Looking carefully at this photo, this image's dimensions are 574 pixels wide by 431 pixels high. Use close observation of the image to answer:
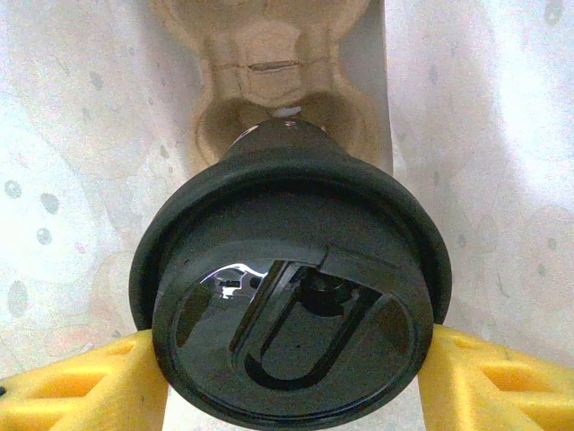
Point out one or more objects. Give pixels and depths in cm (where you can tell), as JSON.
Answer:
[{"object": "moulded pulp tray", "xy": [269, 54]}, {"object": "takeout coffee", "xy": [287, 305], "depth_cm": 7.3}]

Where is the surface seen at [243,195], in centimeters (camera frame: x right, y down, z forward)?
(-1.0, -0.5, 7.9)

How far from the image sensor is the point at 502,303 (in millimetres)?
226

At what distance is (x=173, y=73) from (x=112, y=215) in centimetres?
9.7

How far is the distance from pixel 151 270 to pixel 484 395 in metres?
0.075

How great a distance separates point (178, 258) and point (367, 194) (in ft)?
0.147

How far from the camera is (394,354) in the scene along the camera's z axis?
8.1cm

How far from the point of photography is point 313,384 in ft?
0.277

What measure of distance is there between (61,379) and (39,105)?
8.9 centimetres

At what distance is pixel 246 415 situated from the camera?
0.089 m

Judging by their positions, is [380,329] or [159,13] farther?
[159,13]

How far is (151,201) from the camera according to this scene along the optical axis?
16.5 centimetres

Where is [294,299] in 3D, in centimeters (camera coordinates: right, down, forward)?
(0.1, 1.7, 7.2)

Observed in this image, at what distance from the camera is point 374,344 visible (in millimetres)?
79

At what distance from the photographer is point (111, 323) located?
12.9cm

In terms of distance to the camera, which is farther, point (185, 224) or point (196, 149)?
point (196, 149)

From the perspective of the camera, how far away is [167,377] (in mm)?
84

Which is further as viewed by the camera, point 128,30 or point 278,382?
point 128,30
